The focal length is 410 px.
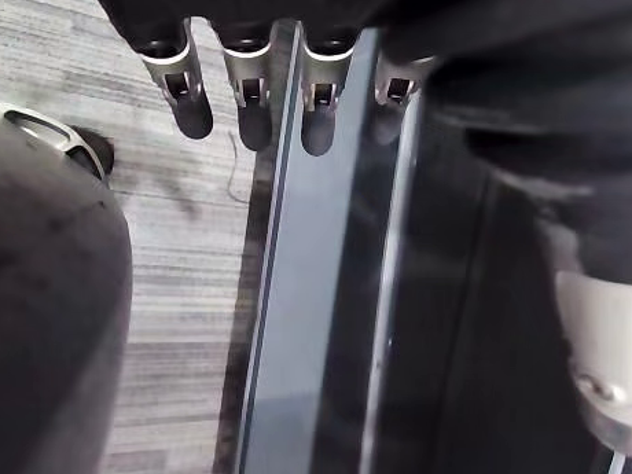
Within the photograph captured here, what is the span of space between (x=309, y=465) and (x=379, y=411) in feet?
0.42

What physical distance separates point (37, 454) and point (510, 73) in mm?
110

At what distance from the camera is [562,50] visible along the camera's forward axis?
0.06m

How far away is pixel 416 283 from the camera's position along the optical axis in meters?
0.61

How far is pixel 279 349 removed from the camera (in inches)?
21.54

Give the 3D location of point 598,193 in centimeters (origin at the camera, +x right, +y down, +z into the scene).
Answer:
(4.6, -0.7, 7.0)

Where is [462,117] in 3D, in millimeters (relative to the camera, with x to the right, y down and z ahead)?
(26, -22, 78)

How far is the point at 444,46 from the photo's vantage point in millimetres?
67

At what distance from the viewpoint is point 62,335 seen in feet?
0.33

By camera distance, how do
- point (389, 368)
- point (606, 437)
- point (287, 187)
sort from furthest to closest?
point (389, 368) → point (287, 187) → point (606, 437)

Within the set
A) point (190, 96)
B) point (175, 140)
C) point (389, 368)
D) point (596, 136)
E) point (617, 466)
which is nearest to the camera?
point (596, 136)

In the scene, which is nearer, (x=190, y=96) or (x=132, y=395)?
(x=190, y=96)

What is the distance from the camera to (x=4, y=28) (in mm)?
476

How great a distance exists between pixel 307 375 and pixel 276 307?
0.11 metres

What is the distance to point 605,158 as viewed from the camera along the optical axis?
0.07 metres

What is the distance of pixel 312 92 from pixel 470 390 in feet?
2.01

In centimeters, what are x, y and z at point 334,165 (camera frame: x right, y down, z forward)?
(2.3, -9.0, 53.5)

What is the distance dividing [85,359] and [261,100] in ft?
0.33

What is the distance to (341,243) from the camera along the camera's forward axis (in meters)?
0.56

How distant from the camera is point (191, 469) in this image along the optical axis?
2.130 feet

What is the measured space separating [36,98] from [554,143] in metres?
0.59

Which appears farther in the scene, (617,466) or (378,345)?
(378,345)
